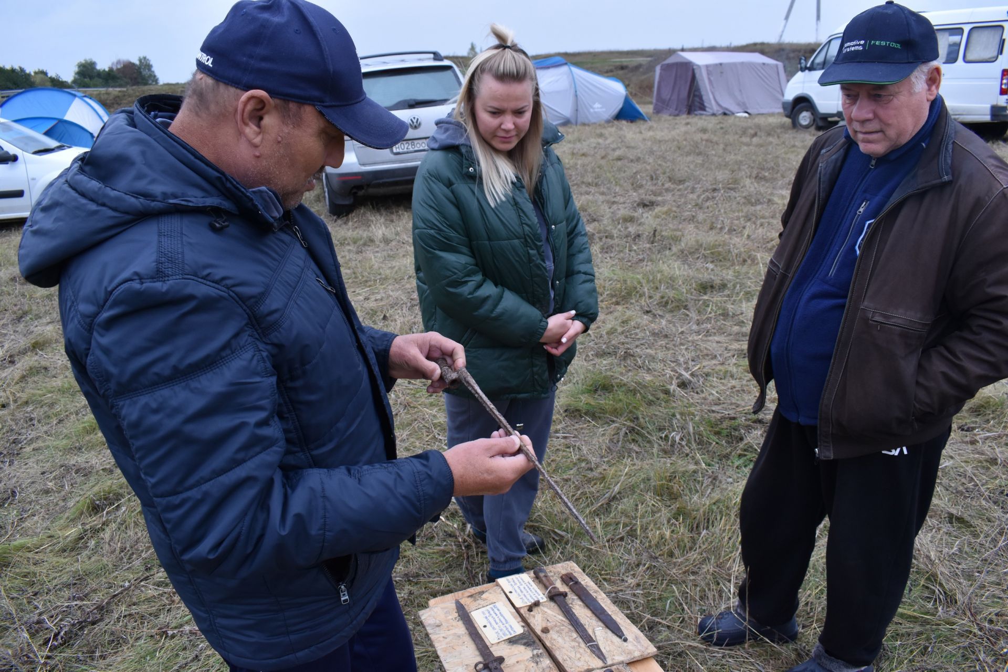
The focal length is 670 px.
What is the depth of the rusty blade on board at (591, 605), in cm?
208.8
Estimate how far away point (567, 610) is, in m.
2.07
